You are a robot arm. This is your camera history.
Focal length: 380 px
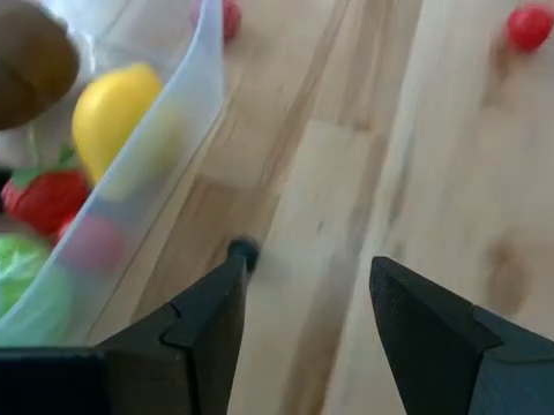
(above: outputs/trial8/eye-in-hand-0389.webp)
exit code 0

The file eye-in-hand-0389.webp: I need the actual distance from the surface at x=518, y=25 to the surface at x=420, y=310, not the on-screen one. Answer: Around 21cm
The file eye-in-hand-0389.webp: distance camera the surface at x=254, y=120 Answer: Around 20cm
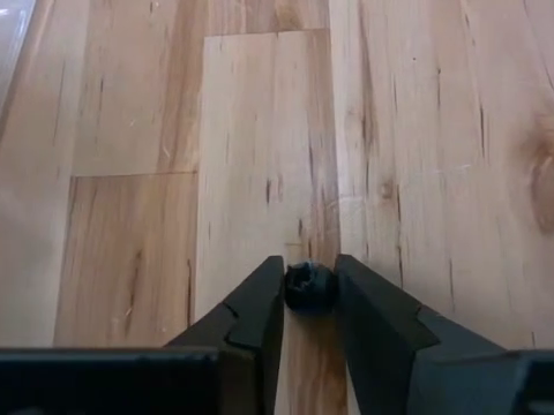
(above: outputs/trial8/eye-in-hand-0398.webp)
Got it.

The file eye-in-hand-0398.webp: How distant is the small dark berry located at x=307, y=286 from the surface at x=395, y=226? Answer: Around 3cm
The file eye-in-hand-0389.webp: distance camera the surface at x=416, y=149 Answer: Around 19cm
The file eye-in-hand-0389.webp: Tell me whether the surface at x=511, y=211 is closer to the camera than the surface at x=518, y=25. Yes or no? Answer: Yes
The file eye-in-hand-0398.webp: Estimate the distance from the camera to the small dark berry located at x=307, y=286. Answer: Around 10cm
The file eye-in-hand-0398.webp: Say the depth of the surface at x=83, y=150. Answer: Around 12cm
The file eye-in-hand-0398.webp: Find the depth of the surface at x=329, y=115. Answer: Around 11cm
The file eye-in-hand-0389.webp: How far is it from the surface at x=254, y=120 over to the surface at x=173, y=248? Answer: Around 8cm
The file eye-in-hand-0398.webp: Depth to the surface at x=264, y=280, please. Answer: Around 9cm
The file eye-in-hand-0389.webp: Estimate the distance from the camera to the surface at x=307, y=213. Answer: Around 18cm
